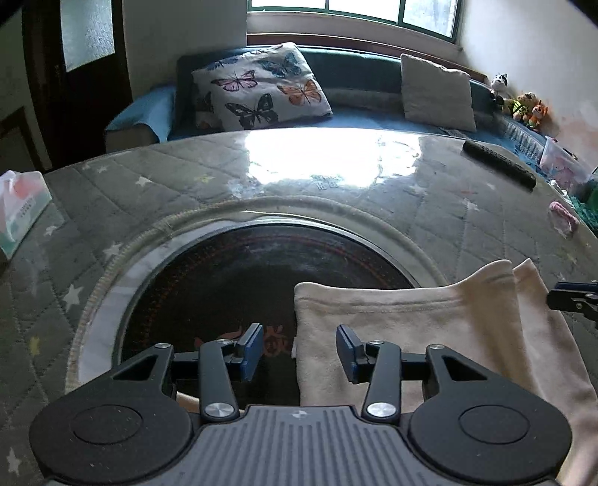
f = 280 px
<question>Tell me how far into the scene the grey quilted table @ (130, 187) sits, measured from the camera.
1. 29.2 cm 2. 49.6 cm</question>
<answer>1.</answer>
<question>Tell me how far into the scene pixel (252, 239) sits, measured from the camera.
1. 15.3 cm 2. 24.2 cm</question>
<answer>2.</answer>
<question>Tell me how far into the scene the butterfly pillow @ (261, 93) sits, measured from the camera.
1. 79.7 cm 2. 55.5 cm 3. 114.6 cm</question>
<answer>3.</answer>
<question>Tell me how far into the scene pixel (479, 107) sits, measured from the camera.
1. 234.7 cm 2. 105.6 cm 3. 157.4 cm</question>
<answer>3.</answer>
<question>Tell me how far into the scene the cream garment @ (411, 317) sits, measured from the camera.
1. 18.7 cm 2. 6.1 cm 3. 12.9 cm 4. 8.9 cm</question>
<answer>1.</answer>
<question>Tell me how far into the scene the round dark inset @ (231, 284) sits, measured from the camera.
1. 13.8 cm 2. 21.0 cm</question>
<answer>2.</answer>
